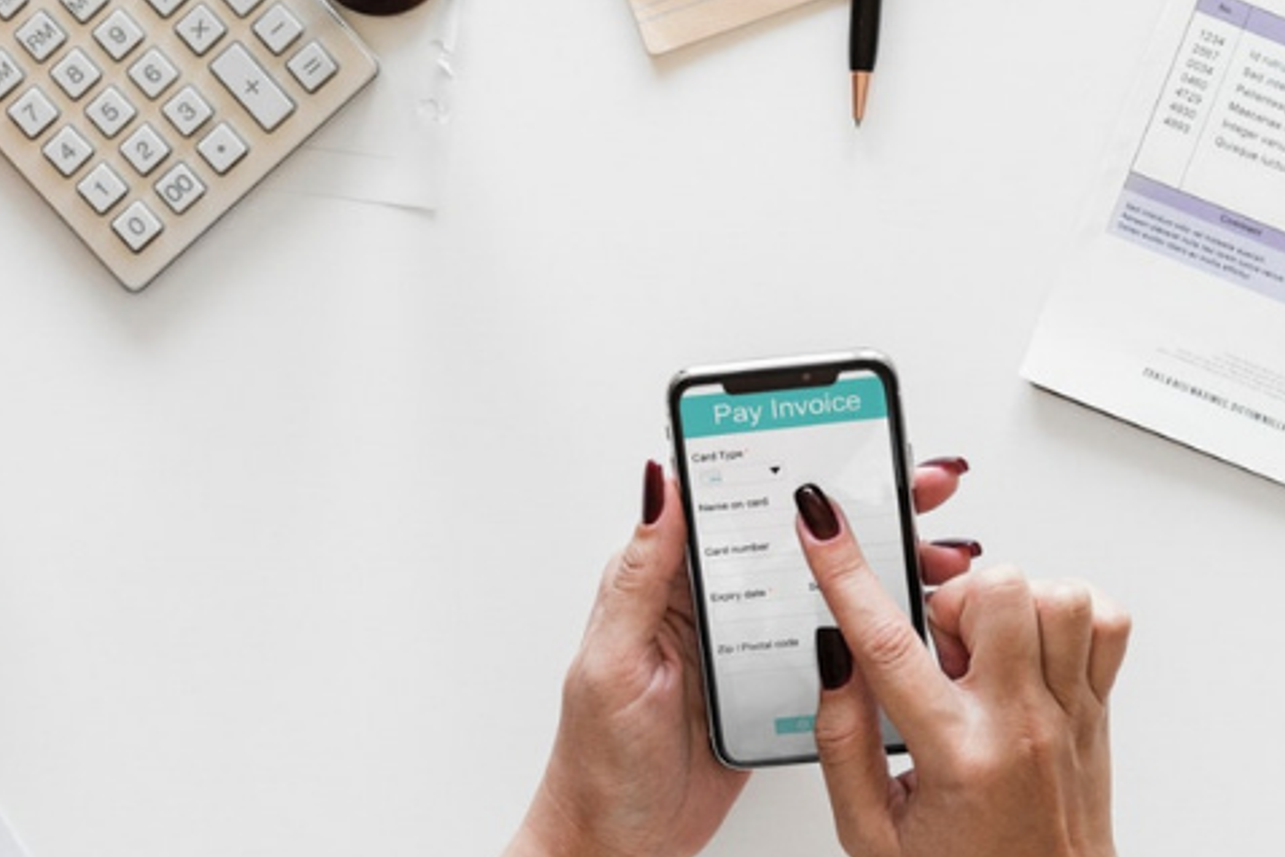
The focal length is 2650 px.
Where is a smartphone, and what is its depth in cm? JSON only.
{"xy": [762, 544], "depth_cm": 82.4}
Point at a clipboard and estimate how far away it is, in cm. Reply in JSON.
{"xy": [1111, 286], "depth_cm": 88.6}
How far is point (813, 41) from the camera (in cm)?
88.4
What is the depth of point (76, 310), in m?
0.890
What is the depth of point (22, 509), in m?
0.892
